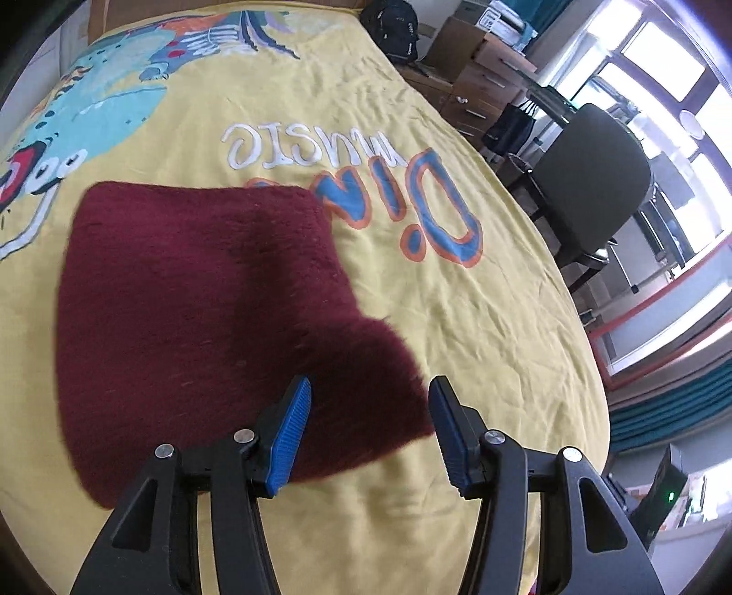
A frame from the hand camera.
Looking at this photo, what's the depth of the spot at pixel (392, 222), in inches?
Approximately 12.0in.

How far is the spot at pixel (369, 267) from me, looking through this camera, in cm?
Approximately 27.0cm.

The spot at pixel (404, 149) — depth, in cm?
Approximately 41.0cm.

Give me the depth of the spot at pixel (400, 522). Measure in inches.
Approximately 7.1in.

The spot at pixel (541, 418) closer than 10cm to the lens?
Nope.

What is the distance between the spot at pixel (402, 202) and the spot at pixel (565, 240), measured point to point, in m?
Approximately 0.833m.

